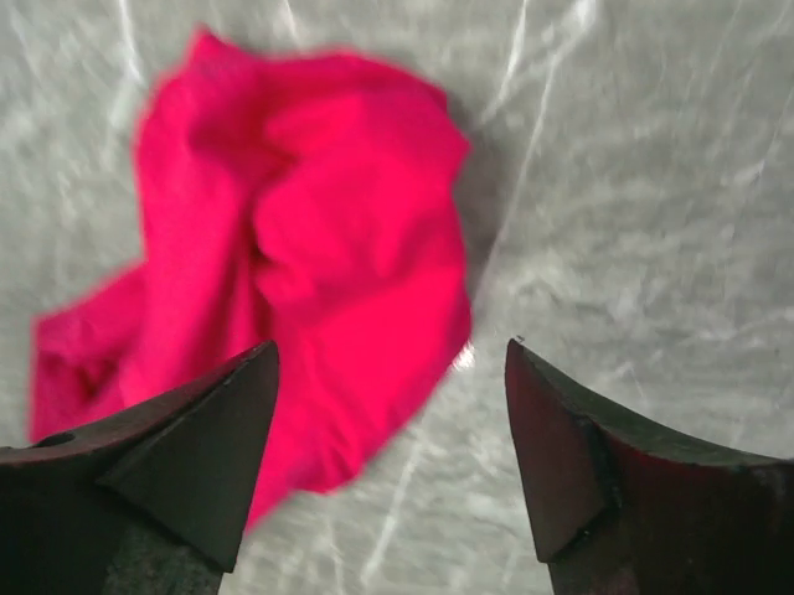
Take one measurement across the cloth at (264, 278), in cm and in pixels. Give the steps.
True size ≈ 18.4 cm
Edge pixels: (141, 215), (444, 372)
Size in pixels = √((444 − 141)² + (372 − 215)²) = 341 px
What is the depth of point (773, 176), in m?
0.21
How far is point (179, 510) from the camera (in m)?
0.09
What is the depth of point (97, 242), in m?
0.34
